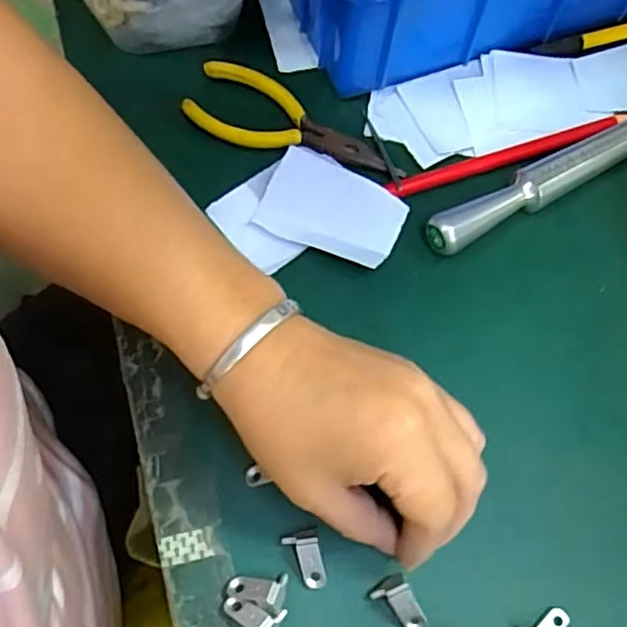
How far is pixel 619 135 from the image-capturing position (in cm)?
35.6

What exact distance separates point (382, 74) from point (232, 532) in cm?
26.4

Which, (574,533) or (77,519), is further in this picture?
(77,519)

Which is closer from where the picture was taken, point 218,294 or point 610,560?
point 218,294

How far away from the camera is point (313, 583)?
27.2cm

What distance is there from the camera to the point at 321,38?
383 millimetres

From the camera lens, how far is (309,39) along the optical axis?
0.388m

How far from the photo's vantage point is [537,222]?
0.351 m

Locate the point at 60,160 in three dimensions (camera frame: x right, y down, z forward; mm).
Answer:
(-96, -58, 243)

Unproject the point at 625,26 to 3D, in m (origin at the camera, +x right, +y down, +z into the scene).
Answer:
(0.196, -0.180, 0.402)

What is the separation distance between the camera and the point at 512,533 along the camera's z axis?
291mm

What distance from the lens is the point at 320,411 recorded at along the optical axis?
22.7 cm

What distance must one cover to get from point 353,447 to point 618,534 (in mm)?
157

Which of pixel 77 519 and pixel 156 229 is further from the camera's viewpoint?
pixel 77 519

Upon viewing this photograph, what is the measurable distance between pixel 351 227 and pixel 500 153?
10.0 centimetres

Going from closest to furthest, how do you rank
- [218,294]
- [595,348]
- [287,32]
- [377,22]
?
[218,294] → [595,348] → [377,22] → [287,32]

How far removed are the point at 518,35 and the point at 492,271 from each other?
0.151 metres

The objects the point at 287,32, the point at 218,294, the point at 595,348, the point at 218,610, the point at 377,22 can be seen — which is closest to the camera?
the point at 218,294

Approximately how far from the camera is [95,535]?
0.375 metres

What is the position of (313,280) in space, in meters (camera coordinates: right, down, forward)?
(0.000, -0.017, 0.333)

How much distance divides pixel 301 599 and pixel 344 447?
0.300 feet

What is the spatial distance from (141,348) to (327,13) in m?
0.226

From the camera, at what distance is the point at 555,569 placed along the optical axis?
28.4cm
